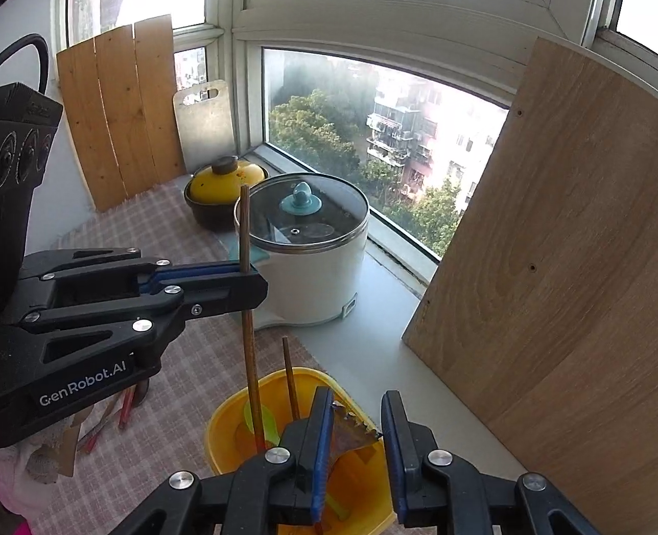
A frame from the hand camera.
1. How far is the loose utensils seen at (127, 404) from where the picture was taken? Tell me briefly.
I'd say 31.9 centimetres.
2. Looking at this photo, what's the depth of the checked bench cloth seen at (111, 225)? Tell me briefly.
Close to 60.7 centimetres.
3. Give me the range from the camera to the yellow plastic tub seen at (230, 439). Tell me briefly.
Around 21.8 centimetres.
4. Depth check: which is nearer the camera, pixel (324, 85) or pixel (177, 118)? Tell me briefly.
Pixel (324, 85), it seems.
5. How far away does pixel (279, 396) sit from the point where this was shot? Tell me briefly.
The camera is 24.6 centimetres from pixel (279, 396).
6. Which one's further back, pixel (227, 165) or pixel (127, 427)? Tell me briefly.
It's pixel (227, 165).
